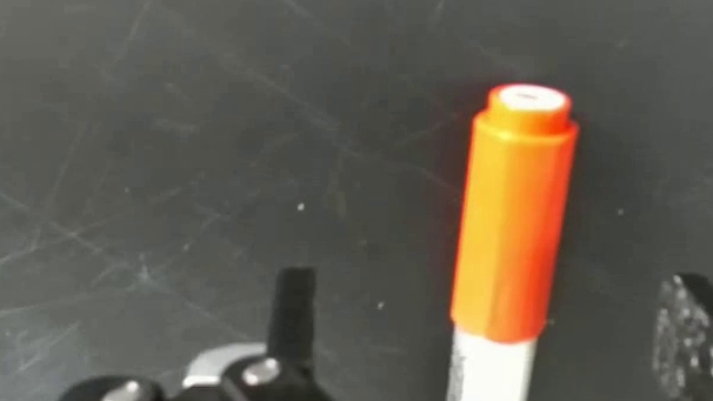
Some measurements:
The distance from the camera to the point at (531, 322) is 17.5 cm.
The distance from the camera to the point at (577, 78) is 17.1 cm.
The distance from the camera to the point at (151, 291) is 19.0 cm.
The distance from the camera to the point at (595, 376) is 19.9 cm.
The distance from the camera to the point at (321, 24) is 16.7 cm.
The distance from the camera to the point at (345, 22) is 16.7 cm.
